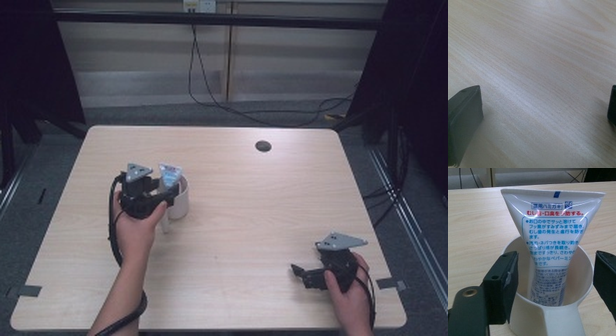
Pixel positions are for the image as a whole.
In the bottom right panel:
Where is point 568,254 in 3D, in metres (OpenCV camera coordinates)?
(0.022, 0.001, 0.093)

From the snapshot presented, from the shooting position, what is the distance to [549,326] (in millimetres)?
92

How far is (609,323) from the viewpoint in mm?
196

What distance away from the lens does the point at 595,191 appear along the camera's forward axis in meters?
0.441

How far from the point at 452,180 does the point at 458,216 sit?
3.799 feet

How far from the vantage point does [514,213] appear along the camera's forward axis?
0.307ft

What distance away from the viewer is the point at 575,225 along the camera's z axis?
0.297ft

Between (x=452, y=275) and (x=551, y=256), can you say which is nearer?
(x=551, y=256)

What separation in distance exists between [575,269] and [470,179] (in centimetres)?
138.0

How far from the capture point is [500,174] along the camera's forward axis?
1372mm

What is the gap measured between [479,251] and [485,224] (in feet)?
0.218

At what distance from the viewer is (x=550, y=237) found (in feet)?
0.302

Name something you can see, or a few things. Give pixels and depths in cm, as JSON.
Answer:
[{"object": "white cup", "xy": [551, 311], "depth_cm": 9.8}, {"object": "toothpaste tube", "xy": [552, 234], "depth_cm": 9.2}]

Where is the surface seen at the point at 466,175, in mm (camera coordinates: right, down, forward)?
(-501, -588, 1256)

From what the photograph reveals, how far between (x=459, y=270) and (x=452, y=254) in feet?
0.108

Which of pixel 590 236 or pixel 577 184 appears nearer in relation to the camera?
pixel 590 236

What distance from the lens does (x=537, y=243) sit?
93 millimetres
